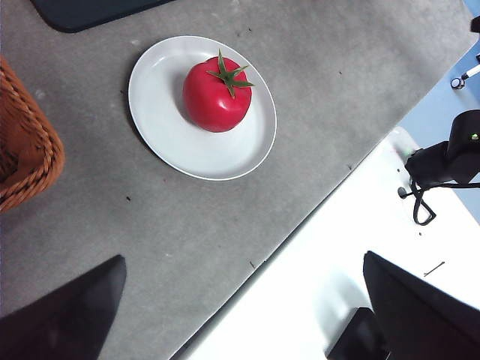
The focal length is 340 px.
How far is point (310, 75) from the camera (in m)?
0.53
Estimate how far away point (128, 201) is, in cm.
35.8
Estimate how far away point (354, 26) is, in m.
0.61
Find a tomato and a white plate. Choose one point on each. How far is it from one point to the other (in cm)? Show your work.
Tomato: at (217, 95), depth ≈ 36.3 cm
White plate: at (168, 135), depth ≈ 39.3 cm
Offset across the image ≈ 7.0 cm
Depth offset = 39.3 − 36.3 = 3.0 cm
Straight-line distance = √(offset across the image² + depth offset²) = √(7.0² + 3.0²) = 7.6 cm
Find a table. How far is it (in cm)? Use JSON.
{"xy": [322, 98], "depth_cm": 52.5}
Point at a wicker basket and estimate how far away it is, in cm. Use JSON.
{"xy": [23, 142], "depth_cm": 29.4}
